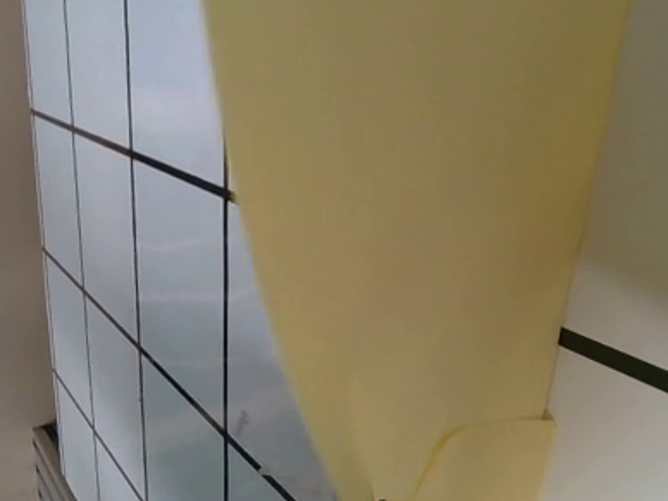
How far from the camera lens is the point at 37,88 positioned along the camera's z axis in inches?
18.45

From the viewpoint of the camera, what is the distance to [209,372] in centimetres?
28.6

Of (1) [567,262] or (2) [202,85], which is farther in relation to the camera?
(2) [202,85]

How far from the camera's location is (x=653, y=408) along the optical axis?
0.118 meters

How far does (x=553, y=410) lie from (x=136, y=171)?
0.245 meters

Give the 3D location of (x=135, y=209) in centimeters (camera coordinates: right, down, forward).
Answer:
(-9.6, -2.0, 33.6)

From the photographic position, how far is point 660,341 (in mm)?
116

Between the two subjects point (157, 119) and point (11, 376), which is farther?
point (11, 376)

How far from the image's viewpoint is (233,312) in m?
0.258

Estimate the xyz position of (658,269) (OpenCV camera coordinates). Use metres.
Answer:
(0.056, 0.003, 0.115)

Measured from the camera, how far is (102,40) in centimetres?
34.5

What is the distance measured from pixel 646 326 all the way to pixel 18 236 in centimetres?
58.5

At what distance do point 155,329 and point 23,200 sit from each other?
1.074 feet

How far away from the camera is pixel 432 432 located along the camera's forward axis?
0.121m

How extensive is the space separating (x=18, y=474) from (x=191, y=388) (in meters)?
0.462

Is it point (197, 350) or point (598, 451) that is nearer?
point (598, 451)

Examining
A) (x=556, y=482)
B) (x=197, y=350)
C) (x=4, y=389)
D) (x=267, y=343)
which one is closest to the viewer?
(x=556, y=482)

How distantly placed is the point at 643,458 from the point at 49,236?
0.463 meters

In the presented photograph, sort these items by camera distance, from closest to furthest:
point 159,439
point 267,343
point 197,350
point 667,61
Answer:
1. point 667,61
2. point 267,343
3. point 197,350
4. point 159,439

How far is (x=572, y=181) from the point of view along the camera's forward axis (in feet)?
0.401

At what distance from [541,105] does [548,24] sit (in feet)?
0.041

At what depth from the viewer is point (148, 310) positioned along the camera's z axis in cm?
33.8

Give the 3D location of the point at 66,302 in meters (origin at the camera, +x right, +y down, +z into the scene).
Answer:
(-0.187, 0.037, 0.481)
